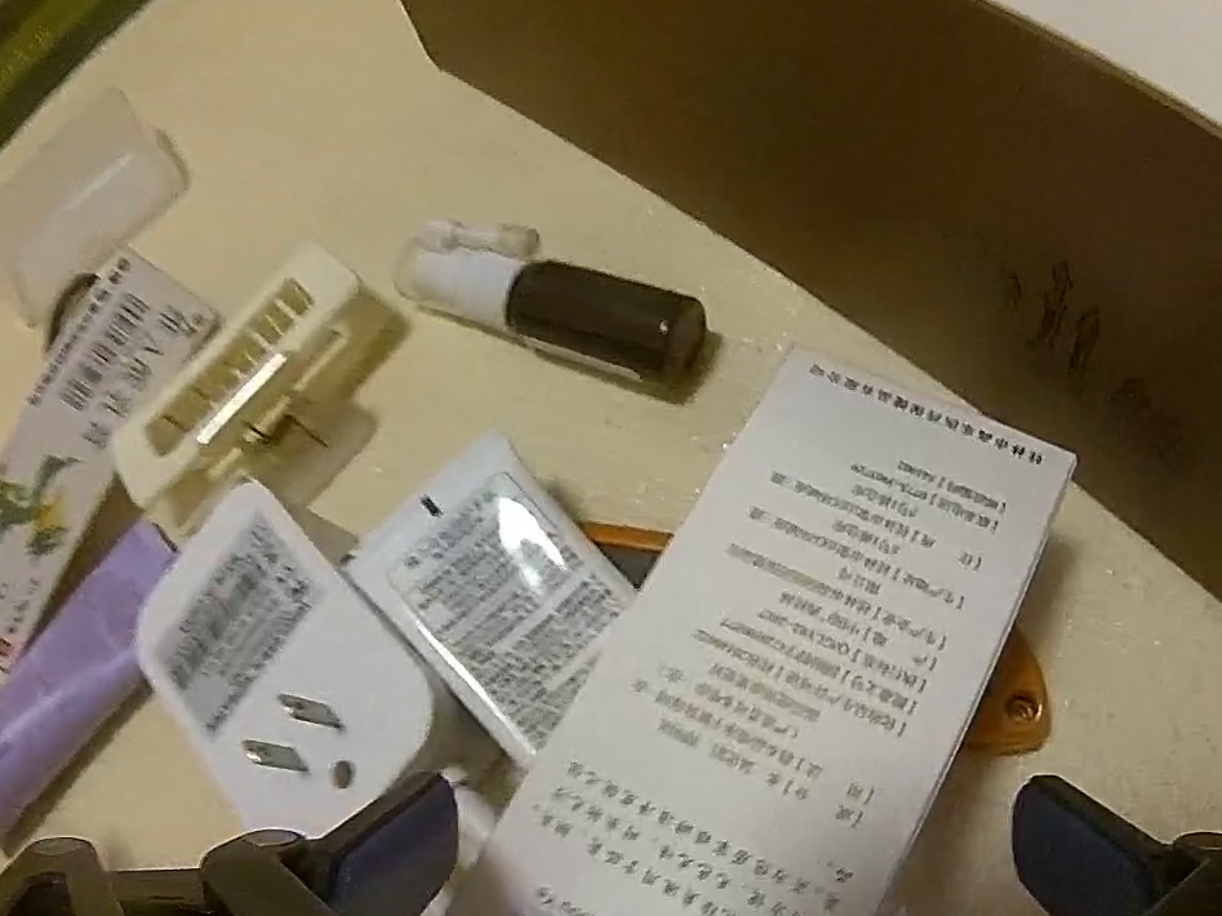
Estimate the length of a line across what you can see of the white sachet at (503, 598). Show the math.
Actual size ~ 4.2 cm
Edge pixels: (429, 664), (581, 530)
Size in the image = sqrt((581 - 429)**2 + (664 - 530)**2) = 203 px
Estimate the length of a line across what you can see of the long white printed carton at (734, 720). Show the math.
Actual size ~ 5.9 cm
Edge pixels: (604, 646), (920, 826)
Size in the image = sqrt((920 - 604)**2 + (826 - 646)**2) = 364 px
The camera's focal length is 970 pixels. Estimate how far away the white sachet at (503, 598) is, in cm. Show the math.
Depth = focal length * actual size / size in the image = 970 * 4.2 / 203 = 20.1 cm
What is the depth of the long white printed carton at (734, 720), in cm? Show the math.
Depth = focal length * actual size / size in the image = 970 * 5.9 / 364 = 15.7 cm
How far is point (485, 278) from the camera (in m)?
0.240
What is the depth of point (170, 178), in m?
0.299
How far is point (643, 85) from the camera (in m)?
0.217
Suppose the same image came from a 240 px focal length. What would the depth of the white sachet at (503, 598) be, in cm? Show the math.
Depth = focal length * actual size / size in the image = 240 * 4.2 / 203 = 5.0 cm
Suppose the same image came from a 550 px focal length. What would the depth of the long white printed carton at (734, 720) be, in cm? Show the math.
Depth = focal length * actual size / size in the image = 550 * 5.9 / 364 = 8.9 cm
